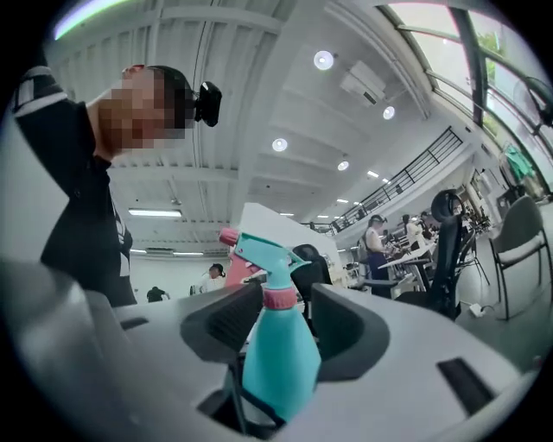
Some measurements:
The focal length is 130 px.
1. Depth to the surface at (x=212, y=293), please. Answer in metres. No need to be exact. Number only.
0.08
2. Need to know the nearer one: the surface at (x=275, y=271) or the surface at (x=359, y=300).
surface at (x=359, y=300)
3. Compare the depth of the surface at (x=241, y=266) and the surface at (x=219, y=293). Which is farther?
surface at (x=241, y=266)
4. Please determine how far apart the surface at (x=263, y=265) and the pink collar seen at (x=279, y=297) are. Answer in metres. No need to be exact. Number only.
0.03
